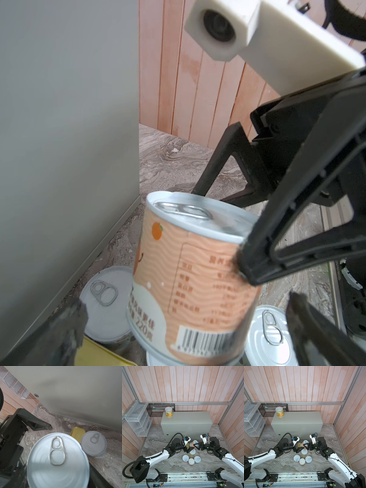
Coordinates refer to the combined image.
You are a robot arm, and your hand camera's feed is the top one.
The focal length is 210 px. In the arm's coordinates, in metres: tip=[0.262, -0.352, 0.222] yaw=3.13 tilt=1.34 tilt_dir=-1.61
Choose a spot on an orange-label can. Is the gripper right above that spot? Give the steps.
Orange-label can: at (195, 269)
Where the gripper would land: (182, 307)
Gap right in the image ≈ 0.004 m
Gap up in the image ≈ 0.007 m
Image right, in the arm's axes = (cos(yaw), sin(yaw)) = (cos(3.13), sin(3.13)) = (-1.000, 0.012)
Image up, in the arm's axes = (-sin(yaw), cos(yaw)) = (-0.012, -1.000)
Move = gap right · image right + gap up · image up = 0.004 · (-1.000, 0.012) + 0.007 · (-0.012, -1.000) = (-0.004, -0.007) m
Goal = tip + move = (0.262, -0.352) + (-0.004, -0.007) = (0.258, -0.359) m
Length of the move = √((-0.004)² + (-0.007)²) = 0.008 m
Lined up (within 0.02 m)? 0.008 < 0.02, so yes
